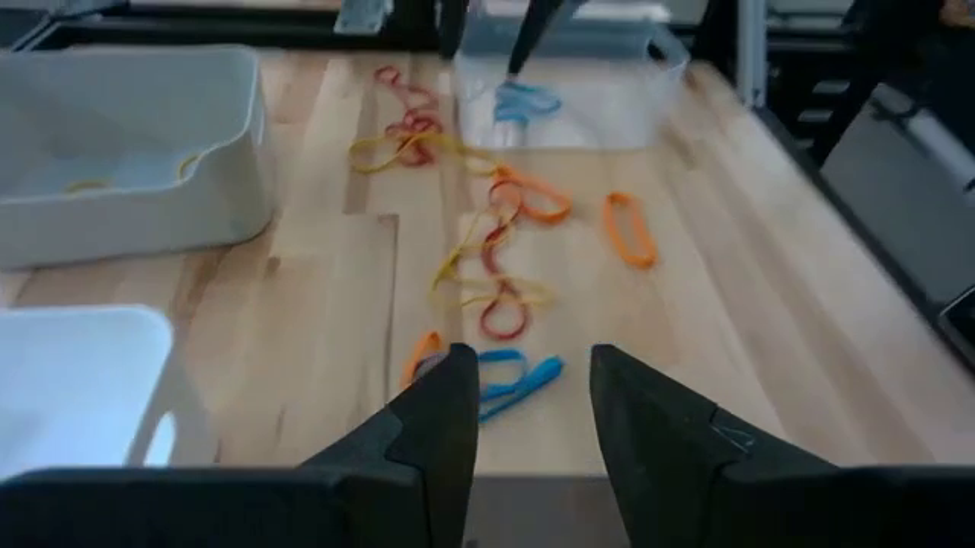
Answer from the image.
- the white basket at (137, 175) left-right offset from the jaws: 288 millimetres left
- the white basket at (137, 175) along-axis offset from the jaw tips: 290 millimetres
